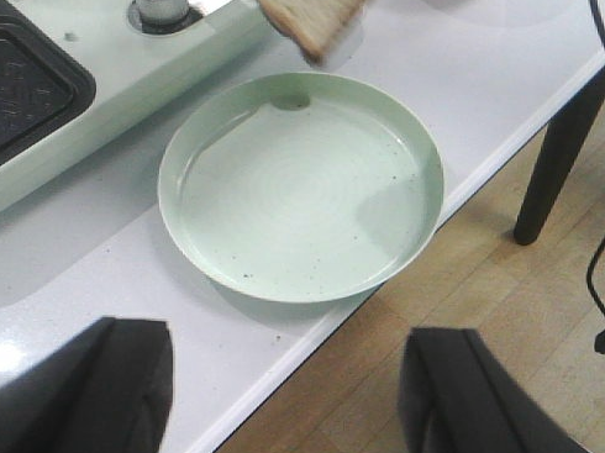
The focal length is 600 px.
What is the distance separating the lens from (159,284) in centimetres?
37.3

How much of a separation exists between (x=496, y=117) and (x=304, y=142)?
14.2 centimetres

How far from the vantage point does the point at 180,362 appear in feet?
1.135

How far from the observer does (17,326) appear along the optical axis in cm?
36.1

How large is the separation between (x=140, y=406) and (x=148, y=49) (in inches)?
13.90

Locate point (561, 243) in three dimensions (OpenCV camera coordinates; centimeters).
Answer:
(53.8, 3.6, 127.8)

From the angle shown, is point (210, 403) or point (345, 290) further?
point (345, 290)

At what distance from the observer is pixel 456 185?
41.2 cm

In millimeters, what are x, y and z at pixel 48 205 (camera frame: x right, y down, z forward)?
(-170, -14, 406)

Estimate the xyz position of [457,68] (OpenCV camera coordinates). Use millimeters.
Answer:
(120, -122, 473)

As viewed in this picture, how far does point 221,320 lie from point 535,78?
0.300 meters

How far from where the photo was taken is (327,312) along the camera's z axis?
36.0 cm

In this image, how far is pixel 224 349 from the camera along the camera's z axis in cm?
34.9

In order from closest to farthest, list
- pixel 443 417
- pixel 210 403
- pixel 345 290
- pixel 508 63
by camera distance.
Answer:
pixel 443 417
pixel 210 403
pixel 345 290
pixel 508 63

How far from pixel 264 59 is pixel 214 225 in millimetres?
162

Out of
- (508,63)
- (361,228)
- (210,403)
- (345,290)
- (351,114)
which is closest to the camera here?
(210,403)

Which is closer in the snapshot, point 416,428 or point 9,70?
point 416,428

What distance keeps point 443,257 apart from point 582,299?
0.273 m

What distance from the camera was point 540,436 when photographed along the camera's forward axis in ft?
0.270

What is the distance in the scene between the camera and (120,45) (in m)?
0.404

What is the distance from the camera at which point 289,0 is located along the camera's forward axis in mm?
272
